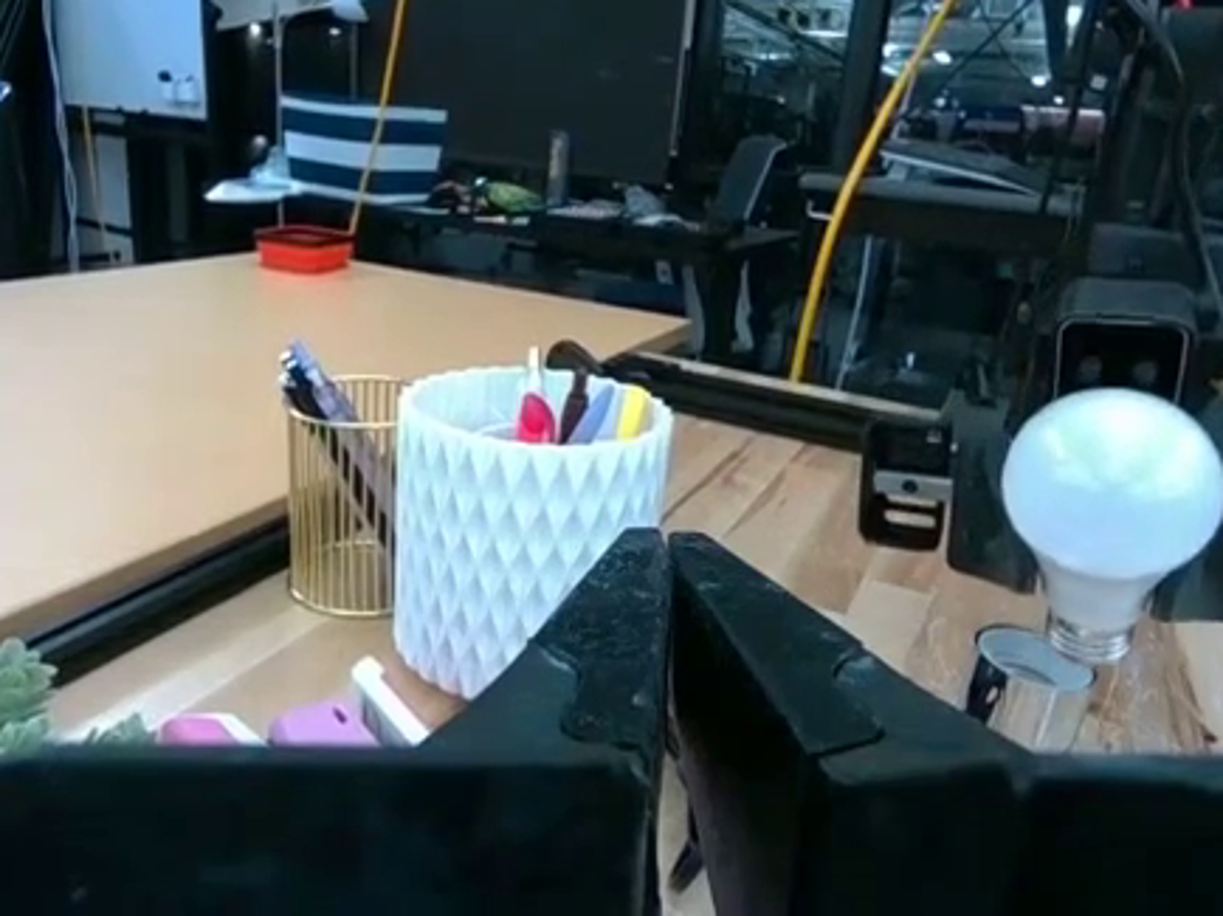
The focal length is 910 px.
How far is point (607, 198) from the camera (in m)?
2.930
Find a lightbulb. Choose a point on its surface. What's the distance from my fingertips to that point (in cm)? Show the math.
Where the fingertips would meet: at (653, 578), depth ≈ 11.0 cm
Lightbulb: at (1114, 466), depth ≈ 25.7 cm
Ahead = object depth − fingertip depth = 25.7 − 11.0 = 14.7 cm
Right of the fingertips ≈ 14.5 cm
Down from the fingertips ≈ -0.6 cm
Straight-line distance = √(ahead² + right² + down²) = √(14.7² + 14.5² + (-0.6)²) = 20.7 cm
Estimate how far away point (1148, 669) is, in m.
0.460
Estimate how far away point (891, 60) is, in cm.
124.3
